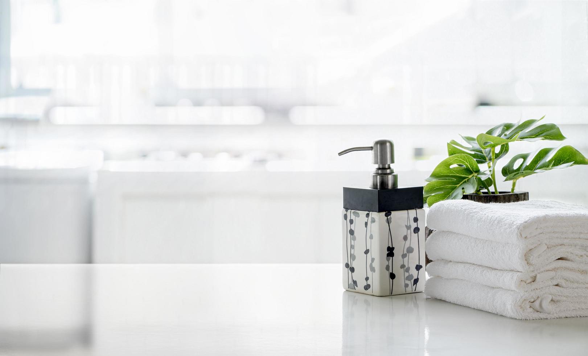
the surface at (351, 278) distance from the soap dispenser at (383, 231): 0.08m
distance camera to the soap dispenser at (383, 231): 1.01m
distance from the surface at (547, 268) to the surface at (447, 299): 0.13m
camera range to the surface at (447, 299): 1.00m
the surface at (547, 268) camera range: 0.93m
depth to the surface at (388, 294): 1.03m
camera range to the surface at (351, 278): 1.05m
